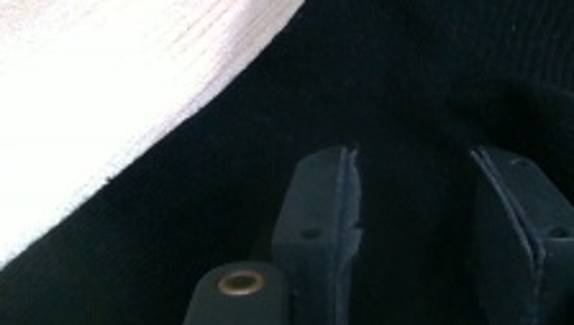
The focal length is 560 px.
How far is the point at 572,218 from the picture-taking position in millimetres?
72

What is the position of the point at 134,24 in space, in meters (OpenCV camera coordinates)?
(-0.030, -0.028, 0.117)

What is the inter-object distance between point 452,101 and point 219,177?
0.182ft

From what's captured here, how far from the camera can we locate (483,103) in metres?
0.116

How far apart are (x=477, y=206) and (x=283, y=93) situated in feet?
0.134

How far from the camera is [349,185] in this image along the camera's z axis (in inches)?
3.54

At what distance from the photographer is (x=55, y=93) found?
0.351ft

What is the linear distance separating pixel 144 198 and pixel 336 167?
1.19 inches

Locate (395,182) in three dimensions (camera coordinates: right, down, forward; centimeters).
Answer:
(2.1, 0.4, 10.3)

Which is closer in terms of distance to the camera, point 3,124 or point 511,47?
point 3,124

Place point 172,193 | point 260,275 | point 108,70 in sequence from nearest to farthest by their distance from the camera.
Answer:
point 260,275 → point 172,193 → point 108,70

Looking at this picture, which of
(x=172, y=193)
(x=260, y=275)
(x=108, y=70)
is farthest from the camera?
(x=108, y=70)

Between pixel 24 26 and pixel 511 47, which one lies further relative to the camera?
pixel 511 47

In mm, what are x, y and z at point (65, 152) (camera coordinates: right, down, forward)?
(-38, -2, 104)

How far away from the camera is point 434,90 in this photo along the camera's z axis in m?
0.120

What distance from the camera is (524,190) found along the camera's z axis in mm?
81

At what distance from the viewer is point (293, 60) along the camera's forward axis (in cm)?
11.0

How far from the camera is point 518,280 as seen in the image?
74mm

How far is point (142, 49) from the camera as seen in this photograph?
0.116m

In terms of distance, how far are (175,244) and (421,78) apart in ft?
0.212

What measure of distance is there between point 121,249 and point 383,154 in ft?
0.163
